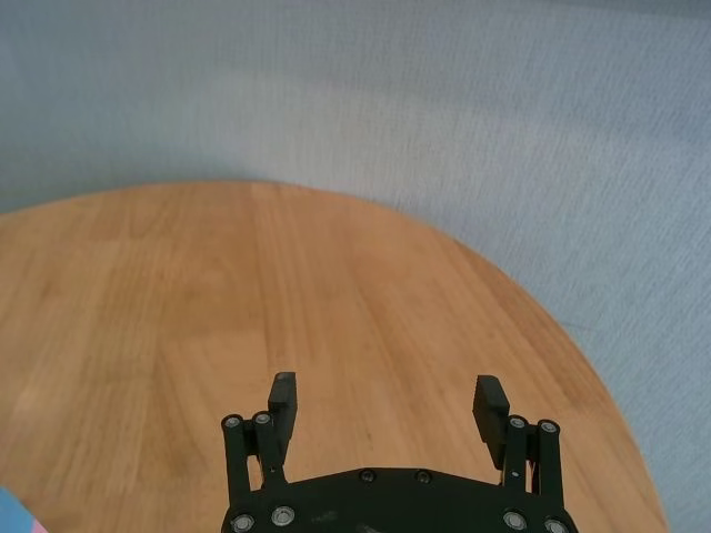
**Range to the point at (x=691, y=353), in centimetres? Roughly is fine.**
50 cm

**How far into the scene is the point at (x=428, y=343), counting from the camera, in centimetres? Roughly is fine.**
33 cm

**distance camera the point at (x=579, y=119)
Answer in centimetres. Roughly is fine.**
39 cm

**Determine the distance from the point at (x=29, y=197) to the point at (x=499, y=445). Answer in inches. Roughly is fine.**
29 in

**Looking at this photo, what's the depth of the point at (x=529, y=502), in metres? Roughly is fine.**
0.10 m

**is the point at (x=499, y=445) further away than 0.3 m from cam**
no

